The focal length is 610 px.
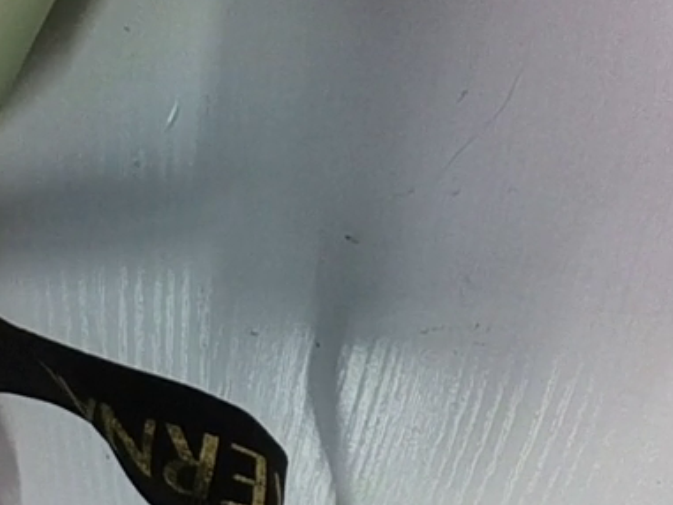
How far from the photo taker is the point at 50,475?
15.7 cm

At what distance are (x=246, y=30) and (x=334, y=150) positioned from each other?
0.098ft

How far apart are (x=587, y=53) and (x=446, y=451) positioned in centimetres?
9.3

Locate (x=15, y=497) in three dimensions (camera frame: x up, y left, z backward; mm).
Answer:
(-78, 100, -162)

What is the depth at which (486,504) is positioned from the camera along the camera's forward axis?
141mm

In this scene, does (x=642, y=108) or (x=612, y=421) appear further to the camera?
(x=612, y=421)

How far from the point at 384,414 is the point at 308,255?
41mm

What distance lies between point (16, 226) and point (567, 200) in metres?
0.125

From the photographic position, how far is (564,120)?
113 mm

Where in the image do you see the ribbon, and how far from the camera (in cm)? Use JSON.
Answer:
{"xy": [154, 438], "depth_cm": 8.1}

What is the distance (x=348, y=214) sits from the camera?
123 millimetres

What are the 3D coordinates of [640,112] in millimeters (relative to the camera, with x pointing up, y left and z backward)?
(28, -61, -110)

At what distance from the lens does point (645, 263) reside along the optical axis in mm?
119

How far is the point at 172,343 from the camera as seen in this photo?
13.7 centimetres

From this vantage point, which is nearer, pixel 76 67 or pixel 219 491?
pixel 219 491

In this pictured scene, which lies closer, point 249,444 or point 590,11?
point 249,444

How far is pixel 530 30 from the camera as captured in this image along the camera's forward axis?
4.27 inches

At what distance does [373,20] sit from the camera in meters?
0.111
